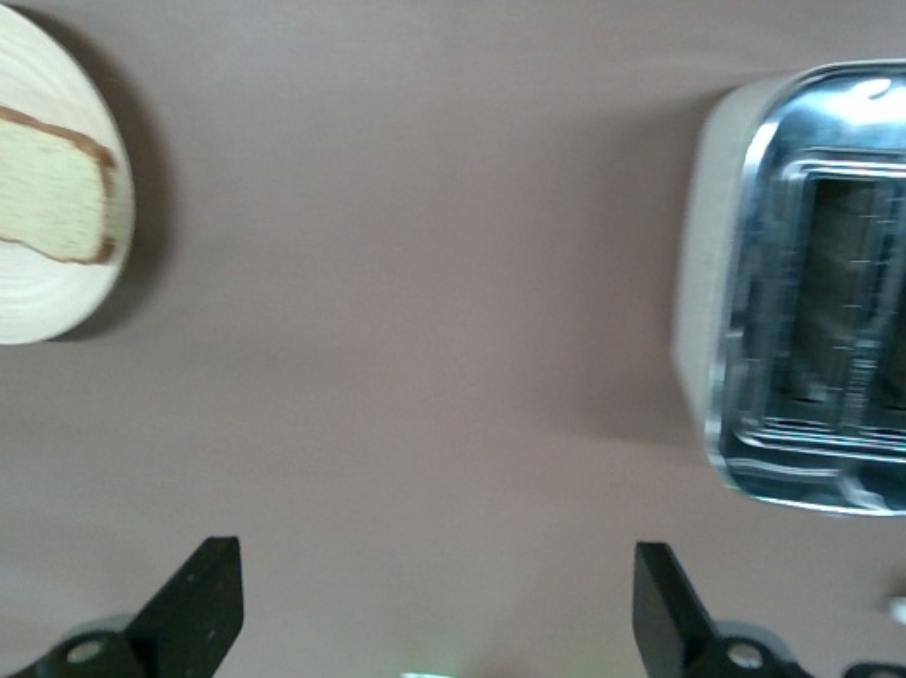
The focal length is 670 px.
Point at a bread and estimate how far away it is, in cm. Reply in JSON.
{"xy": [47, 173], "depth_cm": 55.3}
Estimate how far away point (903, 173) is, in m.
0.328
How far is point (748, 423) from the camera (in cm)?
38.1
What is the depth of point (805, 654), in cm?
62.0
